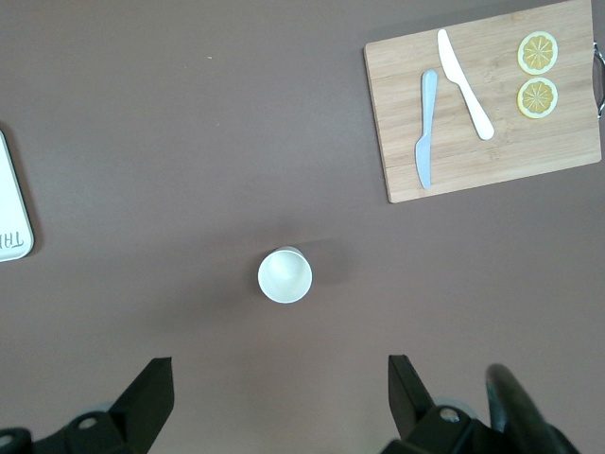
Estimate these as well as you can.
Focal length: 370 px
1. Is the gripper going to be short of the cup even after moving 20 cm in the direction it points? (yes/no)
Yes
